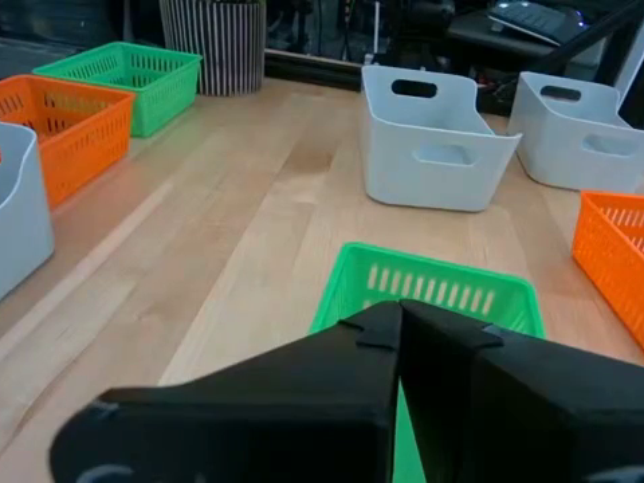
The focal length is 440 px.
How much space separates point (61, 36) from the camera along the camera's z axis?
10.326ft

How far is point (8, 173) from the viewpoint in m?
0.304

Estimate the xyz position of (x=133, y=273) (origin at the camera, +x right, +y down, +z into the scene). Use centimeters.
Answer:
(-12.9, 2.2, 31.0)

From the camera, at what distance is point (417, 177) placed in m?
0.401

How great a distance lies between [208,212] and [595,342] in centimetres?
31.8

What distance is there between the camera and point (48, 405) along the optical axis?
0.224 metres

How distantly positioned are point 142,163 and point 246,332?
0.251 metres

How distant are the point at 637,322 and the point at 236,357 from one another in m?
0.273

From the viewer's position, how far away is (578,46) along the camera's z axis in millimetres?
630

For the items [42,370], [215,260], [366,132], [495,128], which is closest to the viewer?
[42,370]

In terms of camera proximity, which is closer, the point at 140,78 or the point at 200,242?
the point at 200,242

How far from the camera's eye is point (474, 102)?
0.515 metres

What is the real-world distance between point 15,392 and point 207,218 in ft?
0.604

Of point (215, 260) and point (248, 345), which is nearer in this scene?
point (248, 345)

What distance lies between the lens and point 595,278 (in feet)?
1.107

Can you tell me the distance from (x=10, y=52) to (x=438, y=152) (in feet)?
12.929

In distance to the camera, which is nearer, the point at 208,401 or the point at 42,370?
the point at 208,401

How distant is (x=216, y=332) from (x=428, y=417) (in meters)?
0.210

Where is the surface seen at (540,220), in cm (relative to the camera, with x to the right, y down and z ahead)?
(22.3, -2.1, 42.6)

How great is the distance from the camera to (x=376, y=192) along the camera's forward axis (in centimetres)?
41.7

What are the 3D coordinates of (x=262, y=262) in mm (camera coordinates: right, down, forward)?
(-44, 16, 332)

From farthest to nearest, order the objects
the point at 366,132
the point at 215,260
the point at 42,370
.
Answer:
the point at 366,132 → the point at 215,260 → the point at 42,370

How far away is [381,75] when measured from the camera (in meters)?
0.529
